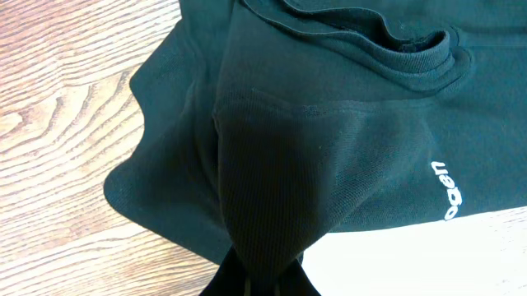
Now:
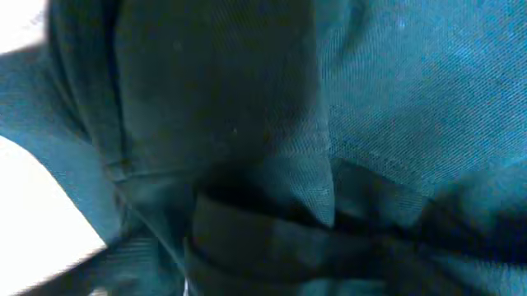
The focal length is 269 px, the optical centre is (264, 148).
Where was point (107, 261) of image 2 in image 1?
on the gripper
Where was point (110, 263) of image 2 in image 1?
on the gripper
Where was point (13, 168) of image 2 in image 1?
[69, 225]
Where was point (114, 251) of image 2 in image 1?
on the gripper
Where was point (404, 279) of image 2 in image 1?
on the gripper
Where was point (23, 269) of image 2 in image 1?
out of view
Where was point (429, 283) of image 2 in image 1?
on the gripper
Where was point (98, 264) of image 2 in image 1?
on the gripper
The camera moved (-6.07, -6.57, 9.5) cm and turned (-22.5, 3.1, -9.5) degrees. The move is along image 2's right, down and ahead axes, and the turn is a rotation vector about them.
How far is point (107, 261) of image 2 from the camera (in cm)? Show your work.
Same point in image 1: it moves with the camera, so can't triangulate
Depth ≈ 6.8 cm
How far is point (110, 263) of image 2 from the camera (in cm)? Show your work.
Same point in image 1: it moves with the camera, so can't triangulate
Depth ≈ 6.9 cm
